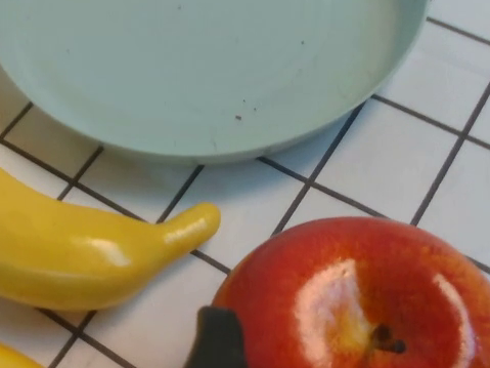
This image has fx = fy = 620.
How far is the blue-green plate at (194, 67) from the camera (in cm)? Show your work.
Real size ≈ 15.2 cm
Opposite edges: (3, 66), (396, 66)
Size in pixels = 396 − 3 = 393 px
Distance = focal length × real size / size in pixels = 620 × 15.2 / 393 = 24.0 cm
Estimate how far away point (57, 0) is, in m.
0.280
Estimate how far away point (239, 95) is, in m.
0.248
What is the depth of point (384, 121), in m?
0.240
